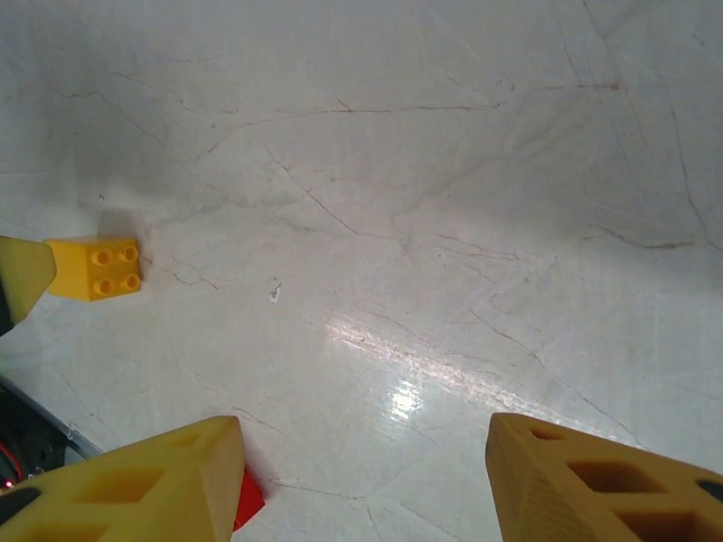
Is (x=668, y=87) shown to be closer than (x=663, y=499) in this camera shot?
No

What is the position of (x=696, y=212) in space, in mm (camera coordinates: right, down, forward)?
(105, -19, 136)

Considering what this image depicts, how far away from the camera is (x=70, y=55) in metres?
0.262

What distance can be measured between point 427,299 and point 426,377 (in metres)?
0.033

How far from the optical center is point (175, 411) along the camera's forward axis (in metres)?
0.264

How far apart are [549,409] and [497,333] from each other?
0.033 m

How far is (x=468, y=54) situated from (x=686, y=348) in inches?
4.90

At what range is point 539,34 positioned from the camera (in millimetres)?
149

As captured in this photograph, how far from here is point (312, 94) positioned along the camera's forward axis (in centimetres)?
19.2

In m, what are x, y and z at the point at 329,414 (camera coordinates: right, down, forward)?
(-0.013, 0.068, 0.212)

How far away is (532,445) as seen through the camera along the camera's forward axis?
0.074 metres

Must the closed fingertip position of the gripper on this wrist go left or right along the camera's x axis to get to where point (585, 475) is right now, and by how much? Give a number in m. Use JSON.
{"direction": "right", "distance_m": 0.035}

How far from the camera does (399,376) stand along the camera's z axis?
192 mm

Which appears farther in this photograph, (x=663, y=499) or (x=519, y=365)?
(x=519, y=365)

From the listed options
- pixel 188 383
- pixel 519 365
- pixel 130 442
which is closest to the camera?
pixel 519 365

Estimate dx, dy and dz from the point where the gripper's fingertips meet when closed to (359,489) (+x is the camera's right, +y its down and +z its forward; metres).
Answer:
(0.000, 0.068, 0.118)

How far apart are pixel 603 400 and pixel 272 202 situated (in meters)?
0.159

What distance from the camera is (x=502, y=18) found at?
0.153 metres

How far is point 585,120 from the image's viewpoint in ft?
0.480

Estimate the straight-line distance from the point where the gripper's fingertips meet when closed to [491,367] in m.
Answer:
0.095

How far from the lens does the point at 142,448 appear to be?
75 millimetres

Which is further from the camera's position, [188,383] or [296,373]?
[188,383]

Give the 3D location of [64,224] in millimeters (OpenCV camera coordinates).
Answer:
(-191, -32, 288)

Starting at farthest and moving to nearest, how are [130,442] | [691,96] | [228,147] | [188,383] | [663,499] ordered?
[130,442] → [188,383] → [228,147] → [691,96] → [663,499]

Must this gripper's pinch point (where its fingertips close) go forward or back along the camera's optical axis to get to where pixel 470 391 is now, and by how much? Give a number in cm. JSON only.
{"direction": "forward", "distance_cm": 8.6}

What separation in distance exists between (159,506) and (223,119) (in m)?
0.194

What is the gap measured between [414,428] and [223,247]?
12.8cm
